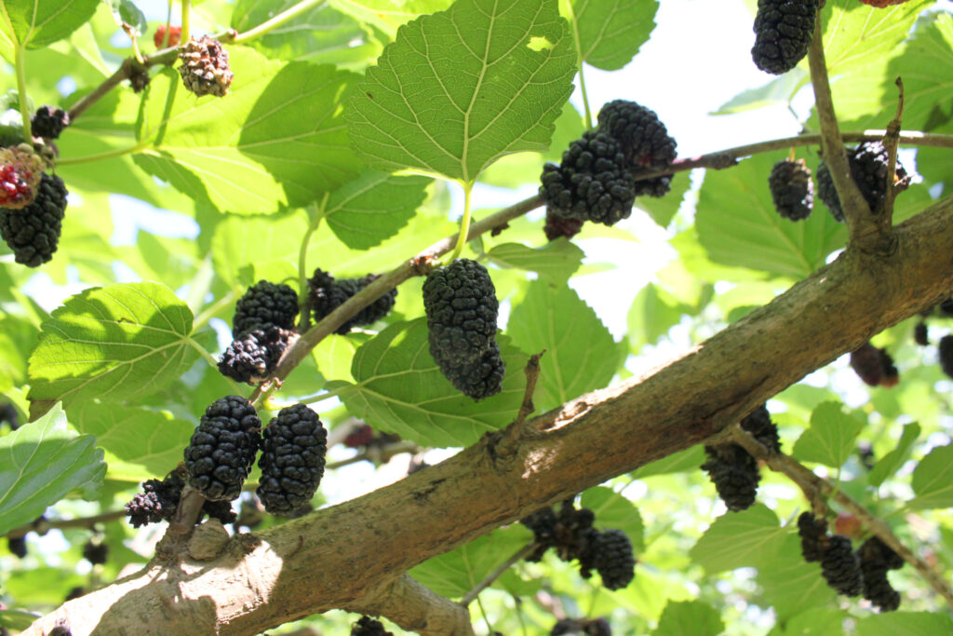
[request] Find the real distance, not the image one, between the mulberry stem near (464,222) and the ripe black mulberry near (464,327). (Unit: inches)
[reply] About 1.1in, straight-line.
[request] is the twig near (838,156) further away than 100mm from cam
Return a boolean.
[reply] True
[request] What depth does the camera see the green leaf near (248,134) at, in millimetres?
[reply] The green leaf near (248,134) sits about 256mm away.
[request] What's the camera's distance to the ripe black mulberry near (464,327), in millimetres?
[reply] 200mm.
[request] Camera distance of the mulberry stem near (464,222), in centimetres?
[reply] About 21.9cm.
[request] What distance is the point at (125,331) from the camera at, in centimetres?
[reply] Roughly 22.7cm.
